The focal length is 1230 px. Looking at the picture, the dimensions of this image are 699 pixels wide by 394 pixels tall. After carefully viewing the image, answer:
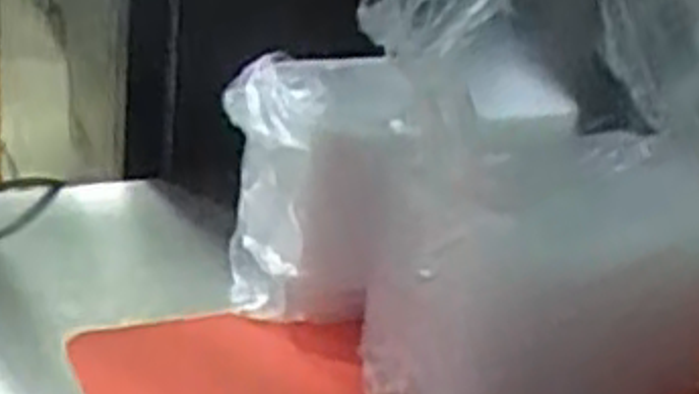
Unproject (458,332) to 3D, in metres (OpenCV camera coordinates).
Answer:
(0.053, 0.066, 0.606)

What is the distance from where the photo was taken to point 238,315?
69.7 cm

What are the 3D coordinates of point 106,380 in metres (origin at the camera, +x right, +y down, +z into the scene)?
(-0.132, 0.100, 0.662)

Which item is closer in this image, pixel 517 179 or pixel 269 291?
pixel 517 179

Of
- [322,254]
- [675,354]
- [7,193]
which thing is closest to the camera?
[675,354]

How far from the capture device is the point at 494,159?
55.8 cm

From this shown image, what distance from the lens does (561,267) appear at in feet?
1.96

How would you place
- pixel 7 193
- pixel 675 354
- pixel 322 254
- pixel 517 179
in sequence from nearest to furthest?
pixel 517 179 < pixel 675 354 < pixel 322 254 < pixel 7 193

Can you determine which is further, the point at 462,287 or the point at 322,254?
the point at 322,254

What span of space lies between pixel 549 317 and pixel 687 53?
15.7 centimetres

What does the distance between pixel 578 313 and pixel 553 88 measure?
15.4cm

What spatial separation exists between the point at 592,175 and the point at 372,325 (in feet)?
0.51

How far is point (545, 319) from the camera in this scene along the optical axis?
1.985 feet

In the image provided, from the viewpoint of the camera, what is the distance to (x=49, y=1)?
246.6 cm

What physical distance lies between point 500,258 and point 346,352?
13.4 centimetres

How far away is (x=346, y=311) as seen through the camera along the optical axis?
68.6 centimetres

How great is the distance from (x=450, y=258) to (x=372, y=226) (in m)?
0.08

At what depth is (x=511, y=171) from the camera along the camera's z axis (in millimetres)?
560

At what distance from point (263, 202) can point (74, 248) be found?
0.15 metres

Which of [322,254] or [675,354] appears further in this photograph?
[322,254]

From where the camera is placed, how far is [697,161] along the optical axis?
639mm

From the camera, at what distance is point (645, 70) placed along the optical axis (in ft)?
2.20

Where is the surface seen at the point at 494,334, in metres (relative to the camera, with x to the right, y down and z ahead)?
(0.071, 0.067, 0.603)
